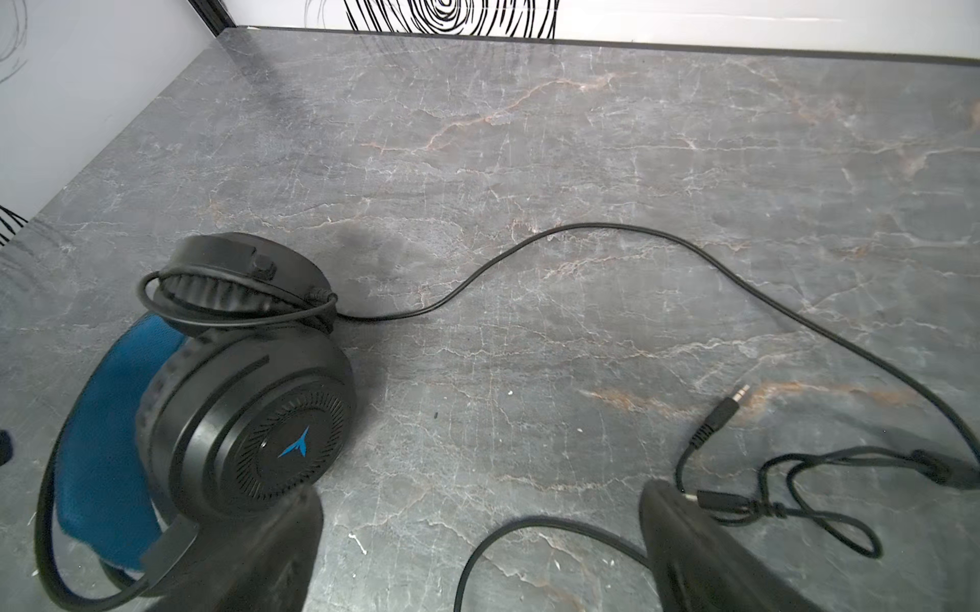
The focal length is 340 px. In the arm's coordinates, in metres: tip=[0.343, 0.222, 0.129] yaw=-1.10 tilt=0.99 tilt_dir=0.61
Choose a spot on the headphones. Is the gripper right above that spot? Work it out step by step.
Headphones: pixel (212, 415)
Spot straight below the gripper: (515, 501)
Offset right in the picture ~ -0.125 m
Offset up in the picture ~ 0.032 m
Picture right, in the arm's axes = (cos(yaw), sin(yaw)) = (cos(-1.10), sin(-1.10)) = (0.454, -0.891)
Picture up, in the arm's axes = (-sin(yaw), cos(yaw)) = (0.891, 0.454)
Move = offset right * picture right + offset up * picture up = -0.125 * (0.454, -0.891) + 0.032 * (0.891, 0.454) = (-0.028, 0.126) m
Goal = tip + move = (0.343, 0.222) + (-0.028, 0.126) = (0.315, 0.348) m
Distance to move = sqrt((-0.028)**2 + 0.126**2) = 0.129 m
Lined up (within 0.02 m)? 0.129 >= 0.02, so no
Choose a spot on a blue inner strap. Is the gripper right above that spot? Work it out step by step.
Blue inner strap: pixel (103, 504)
Spot straight below the gripper: (515, 501)
Offset right in the picture ~ -0.245 m
Offset up in the picture ~ 0.000 m
Picture right, in the arm's axes = (cos(yaw), sin(yaw)) = (cos(-1.10), sin(-1.10)) = (0.454, -0.891)
Picture up, in the arm's axes = (-sin(yaw), cos(yaw)) = (0.891, 0.454)
Move = offset right * picture right + offset up * picture up = -0.245 * (0.454, -0.891) + 0.000 * (0.891, 0.454) = (-0.111, 0.218) m
Goal = tip + move = (0.343, 0.222) + (-0.111, 0.218) = (0.232, 0.440) m
Distance to move = sqrt((-0.111)**2 + 0.218**2) = 0.245 m
Lined up (within 0.02 m)? 0.245 >= 0.02, so no
